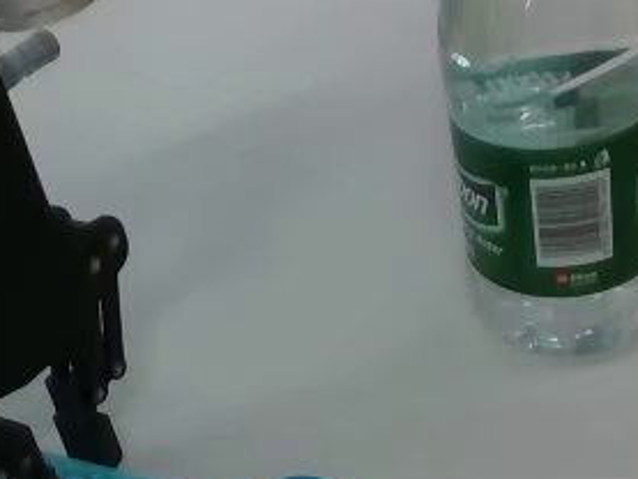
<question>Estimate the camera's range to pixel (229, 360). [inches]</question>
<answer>Roughly 18.4 in</answer>
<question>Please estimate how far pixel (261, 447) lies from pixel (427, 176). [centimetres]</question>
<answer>Roughly 14.6 cm</answer>
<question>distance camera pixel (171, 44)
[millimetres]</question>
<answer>Roughly 649 mm</answer>
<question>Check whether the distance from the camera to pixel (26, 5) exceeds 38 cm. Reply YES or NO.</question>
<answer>NO</answer>
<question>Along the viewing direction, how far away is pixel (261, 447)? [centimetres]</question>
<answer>Roughly 43.2 cm</answer>
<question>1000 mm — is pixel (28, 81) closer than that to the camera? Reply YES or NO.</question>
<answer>YES</answer>
